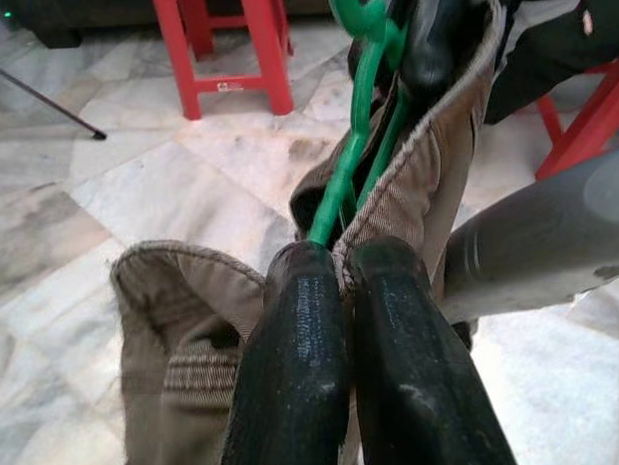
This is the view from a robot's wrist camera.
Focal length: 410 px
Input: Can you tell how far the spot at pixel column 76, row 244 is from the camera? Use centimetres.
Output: approximately 100.6 cm
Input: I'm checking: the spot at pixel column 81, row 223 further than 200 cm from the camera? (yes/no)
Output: no
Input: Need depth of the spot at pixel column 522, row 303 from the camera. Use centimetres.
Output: approximately 32.3 cm
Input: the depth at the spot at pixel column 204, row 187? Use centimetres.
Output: approximately 109.2 cm
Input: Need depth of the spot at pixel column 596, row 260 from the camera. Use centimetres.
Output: approximately 25.2 cm
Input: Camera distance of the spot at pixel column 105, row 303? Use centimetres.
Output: approximately 92.1 cm
